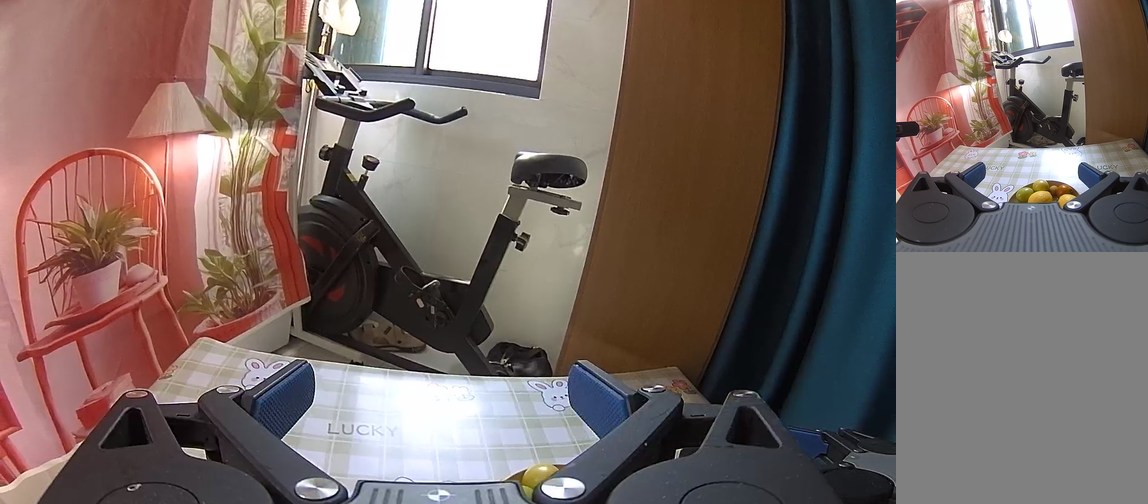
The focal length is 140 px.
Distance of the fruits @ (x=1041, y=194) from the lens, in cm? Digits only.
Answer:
31.2
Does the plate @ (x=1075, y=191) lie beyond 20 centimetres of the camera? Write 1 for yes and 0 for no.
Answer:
1
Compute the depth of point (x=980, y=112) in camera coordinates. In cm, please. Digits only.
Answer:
128.0
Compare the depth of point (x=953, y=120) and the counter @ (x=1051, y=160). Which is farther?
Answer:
point (x=953, y=120)
